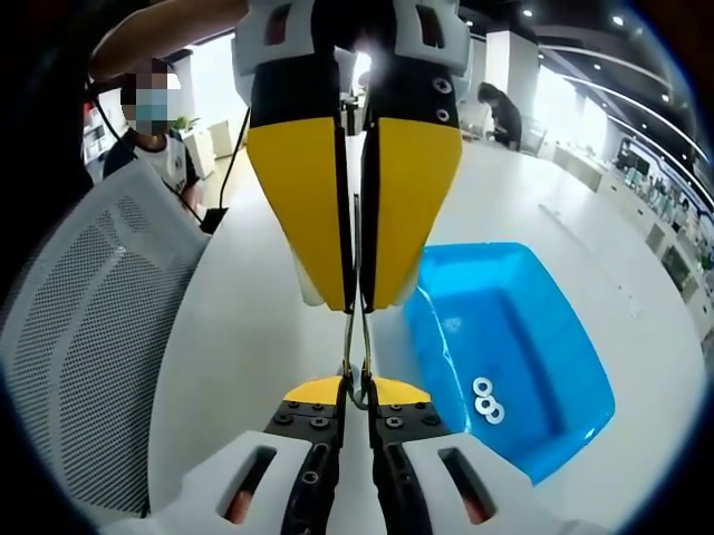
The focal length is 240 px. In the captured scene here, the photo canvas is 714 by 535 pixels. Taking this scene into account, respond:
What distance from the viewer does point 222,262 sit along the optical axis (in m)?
0.236

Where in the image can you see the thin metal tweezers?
[357, 340]

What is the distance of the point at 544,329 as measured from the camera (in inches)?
5.61

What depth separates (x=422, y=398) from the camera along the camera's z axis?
0.081 meters

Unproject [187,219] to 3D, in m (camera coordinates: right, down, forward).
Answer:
(-0.220, -0.069, 0.239)

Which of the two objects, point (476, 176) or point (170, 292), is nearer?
point (170, 292)

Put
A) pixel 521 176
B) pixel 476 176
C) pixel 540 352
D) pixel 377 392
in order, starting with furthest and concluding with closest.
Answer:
pixel 521 176 → pixel 476 176 → pixel 540 352 → pixel 377 392

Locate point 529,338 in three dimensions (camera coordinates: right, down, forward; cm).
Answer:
(14.3, 5.5, 15.6)

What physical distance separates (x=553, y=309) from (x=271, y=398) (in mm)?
217

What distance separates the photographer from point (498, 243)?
0.168m

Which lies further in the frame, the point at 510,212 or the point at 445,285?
the point at 510,212

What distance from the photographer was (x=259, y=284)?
21.2 centimetres

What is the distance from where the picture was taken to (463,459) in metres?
0.046

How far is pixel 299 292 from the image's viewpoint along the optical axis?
0.205 m

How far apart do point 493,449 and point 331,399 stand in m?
0.118

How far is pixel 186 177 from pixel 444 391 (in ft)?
3.116

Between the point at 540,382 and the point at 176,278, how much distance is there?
1.231 ft

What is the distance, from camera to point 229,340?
0.548 feet
